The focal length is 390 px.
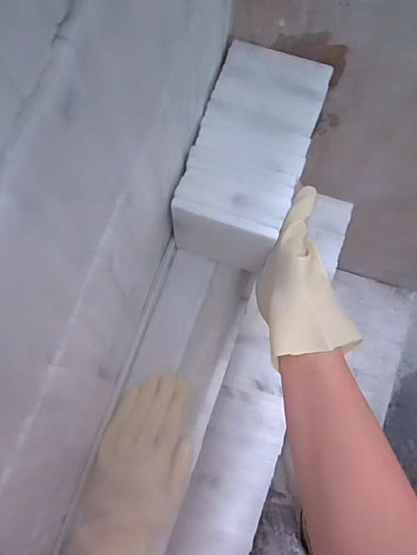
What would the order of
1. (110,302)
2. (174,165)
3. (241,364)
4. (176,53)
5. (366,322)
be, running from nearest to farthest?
(176,53) → (110,302) → (174,165) → (241,364) → (366,322)

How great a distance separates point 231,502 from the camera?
19.50 inches

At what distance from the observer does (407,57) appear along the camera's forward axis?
0.35 meters

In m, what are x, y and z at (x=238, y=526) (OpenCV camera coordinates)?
(0.037, 0.313, 0.493)

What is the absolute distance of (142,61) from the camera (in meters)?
0.21

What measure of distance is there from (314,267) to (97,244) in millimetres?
198

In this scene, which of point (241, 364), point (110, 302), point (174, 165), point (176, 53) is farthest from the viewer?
point (241, 364)

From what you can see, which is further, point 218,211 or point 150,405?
point 150,405

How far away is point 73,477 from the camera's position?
0.37 metres

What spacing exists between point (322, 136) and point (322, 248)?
0.536ft

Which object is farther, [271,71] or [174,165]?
[271,71]

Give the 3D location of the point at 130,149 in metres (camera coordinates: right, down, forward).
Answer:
(-0.046, -0.076, 0.234)

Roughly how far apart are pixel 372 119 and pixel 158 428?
0.39 meters

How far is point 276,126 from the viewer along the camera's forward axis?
14.33 inches

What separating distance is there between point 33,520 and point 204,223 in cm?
30.9

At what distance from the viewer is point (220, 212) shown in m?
0.36

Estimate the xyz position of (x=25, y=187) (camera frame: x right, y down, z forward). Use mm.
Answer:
(-68, -34, 146)

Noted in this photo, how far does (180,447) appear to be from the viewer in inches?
15.65

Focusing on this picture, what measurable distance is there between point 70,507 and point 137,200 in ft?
1.05

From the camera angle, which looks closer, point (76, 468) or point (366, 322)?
point (76, 468)

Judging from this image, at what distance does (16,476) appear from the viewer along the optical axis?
0.23 m

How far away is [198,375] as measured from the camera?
427 mm

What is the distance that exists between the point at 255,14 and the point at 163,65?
173 mm
